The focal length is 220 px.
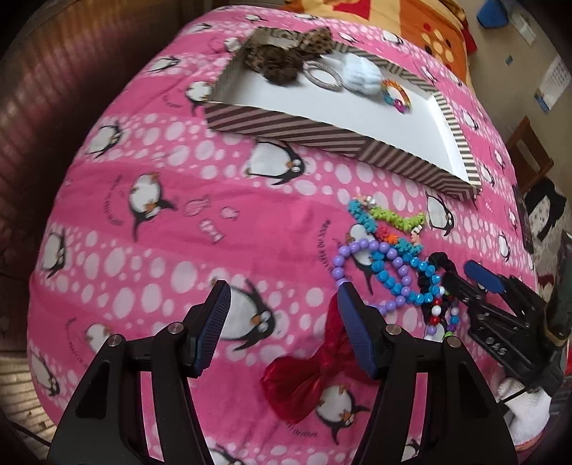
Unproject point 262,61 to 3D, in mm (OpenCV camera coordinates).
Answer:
(-25, -218, 215)

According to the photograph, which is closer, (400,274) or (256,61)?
(400,274)

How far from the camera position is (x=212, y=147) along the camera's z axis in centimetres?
18.3

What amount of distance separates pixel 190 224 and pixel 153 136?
0.11m

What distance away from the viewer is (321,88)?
23.3 cm

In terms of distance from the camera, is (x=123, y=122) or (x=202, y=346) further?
(x=123, y=122)

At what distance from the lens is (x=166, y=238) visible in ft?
0.50

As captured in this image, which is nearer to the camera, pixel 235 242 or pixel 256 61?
pixel 235 242

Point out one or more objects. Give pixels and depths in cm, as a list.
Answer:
- red bow (303,378): 12.2 cm

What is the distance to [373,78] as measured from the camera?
21.4 centimetres

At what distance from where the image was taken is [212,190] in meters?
0.17

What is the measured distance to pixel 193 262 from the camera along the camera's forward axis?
15.0 cm

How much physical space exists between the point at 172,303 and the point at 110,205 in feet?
0.35

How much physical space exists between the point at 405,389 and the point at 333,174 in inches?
7.05

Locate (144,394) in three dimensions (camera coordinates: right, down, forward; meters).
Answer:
(-0.106, 0.122, 0.110)

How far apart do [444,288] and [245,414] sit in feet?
0.68

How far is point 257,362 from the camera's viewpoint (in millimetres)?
137

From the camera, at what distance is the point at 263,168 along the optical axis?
184 millimetres
